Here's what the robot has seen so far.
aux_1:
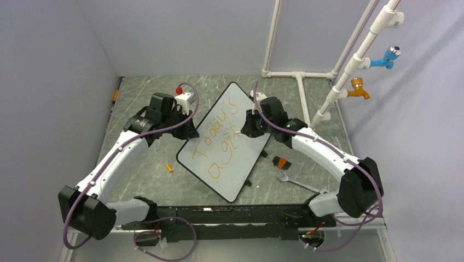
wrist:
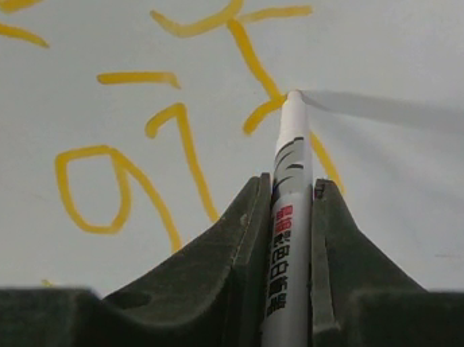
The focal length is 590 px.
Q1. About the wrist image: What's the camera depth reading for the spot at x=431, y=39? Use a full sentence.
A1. The spot at x=431, y=39 is at a depth of 165 mm.

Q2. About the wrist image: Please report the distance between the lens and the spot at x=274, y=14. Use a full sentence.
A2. The distance from the camera to the spot at x=274, y=14 is 166 mm.

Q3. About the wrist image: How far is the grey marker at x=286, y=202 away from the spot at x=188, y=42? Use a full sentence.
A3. The direct distance between the grey marker at x=286, y=202 and the spot at x=188, y=42 works out to 70 mm.

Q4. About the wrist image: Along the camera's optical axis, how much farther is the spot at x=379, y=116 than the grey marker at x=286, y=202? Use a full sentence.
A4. The depth gap between the grey marker at x=286, y=202 and the farther spot at x=379, y=116 is 58 mm.

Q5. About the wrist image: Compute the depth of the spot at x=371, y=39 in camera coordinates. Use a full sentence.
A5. From where the picture was taken, the spot at x=371, y=39 is about 167 mm away.

